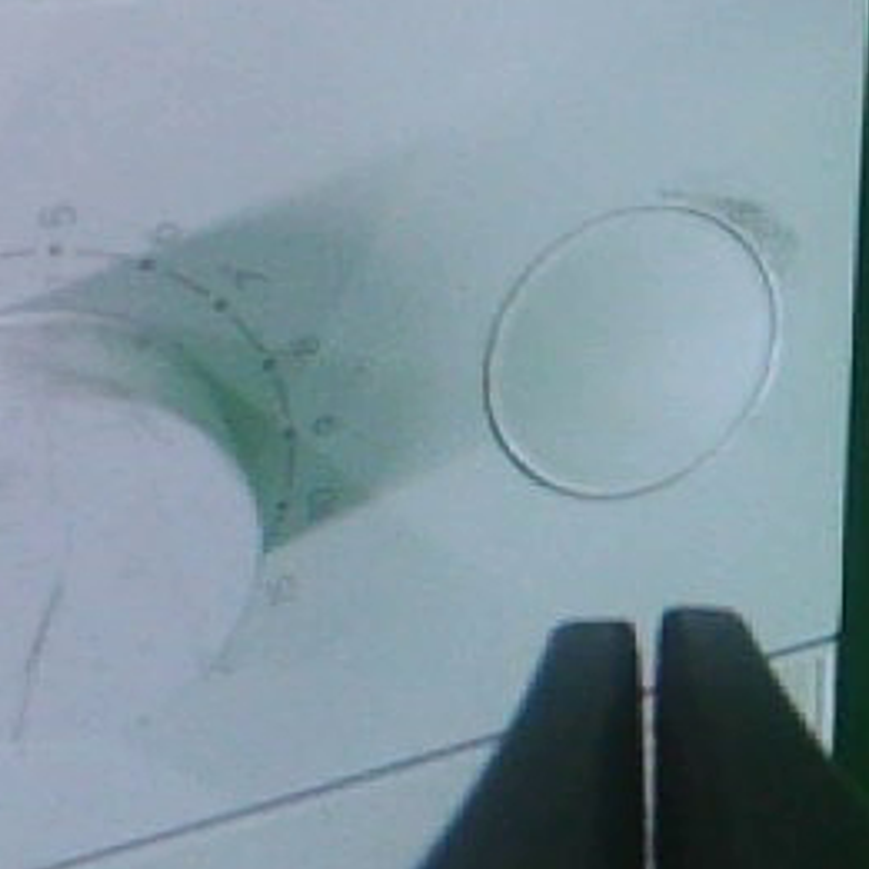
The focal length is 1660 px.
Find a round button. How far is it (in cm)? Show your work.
Location: (637, 344)
Endpoints: (503, 449), (758, 257)
Span in the image = sqrt((758 - 503)^2 + (449 - 257)^2) = 319 px
Actual span: about 3.5 cm
Depth = focal length * actual span / span in the image = 1660 * 3.5 / 319 = 18.2 cm
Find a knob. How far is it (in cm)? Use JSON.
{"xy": [48, 534], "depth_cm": 14.8}
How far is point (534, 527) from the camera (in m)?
0.19
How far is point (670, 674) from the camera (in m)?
0.11
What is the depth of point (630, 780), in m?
0.10
